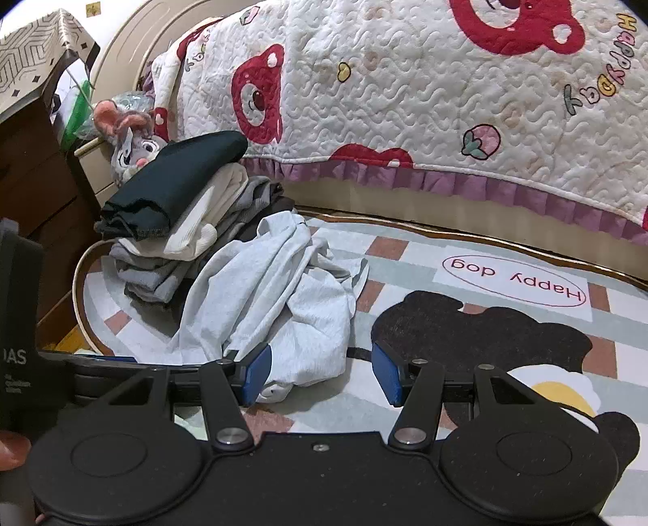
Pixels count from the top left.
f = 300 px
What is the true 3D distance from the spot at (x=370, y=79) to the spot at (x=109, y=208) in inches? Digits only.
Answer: 21.1
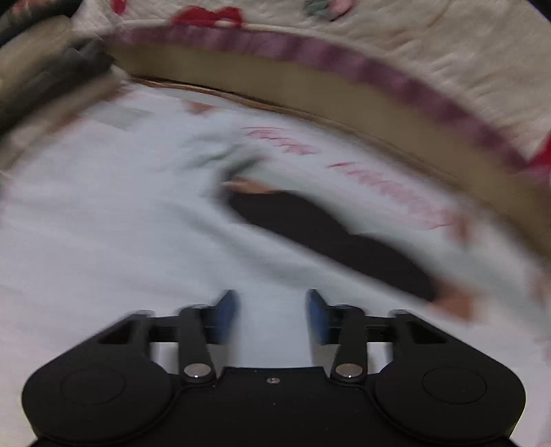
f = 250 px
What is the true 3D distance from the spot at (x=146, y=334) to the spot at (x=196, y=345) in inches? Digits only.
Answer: 0.7
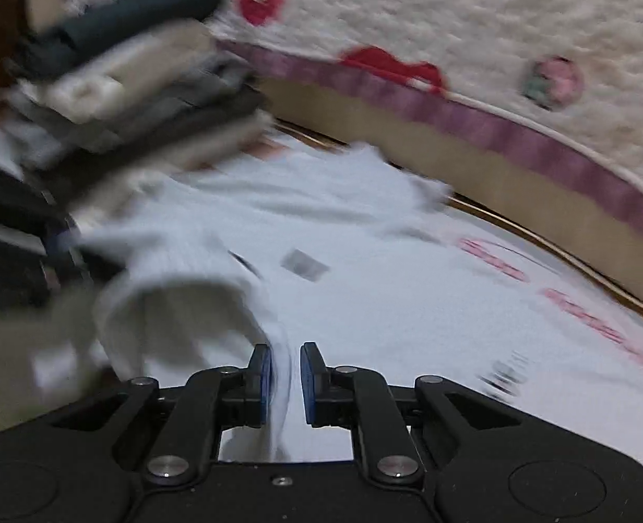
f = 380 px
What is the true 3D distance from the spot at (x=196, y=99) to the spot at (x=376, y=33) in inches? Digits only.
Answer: 10.4
